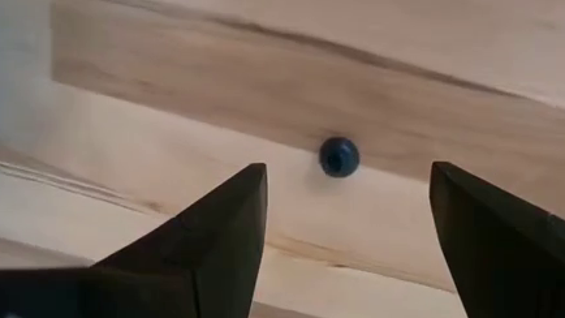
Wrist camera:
With 2 cm more along my pointing direction, would I still be short of the small blue berry? (yes/no)
Answer: yes
